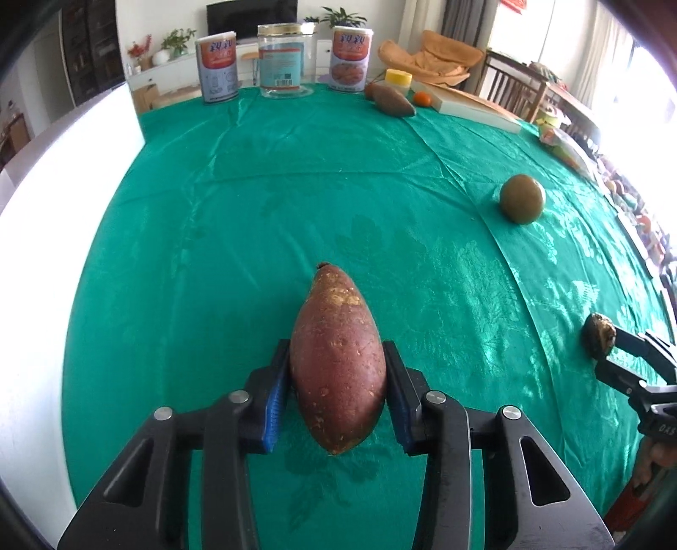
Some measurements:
**How wide does the hand have to open to take the reddish-brown sweet potato at 337,364?**
3.8 cm

**Calculate the distance from the reddish-brown sweet potato at 337,364 to the yellow-lidded tub at 398,79.**
45.8 cm

**The green tablecloth at 254,220 vs the yellow-lidded tub at 398,79, which is nearer the lens?**
the green tablecloth

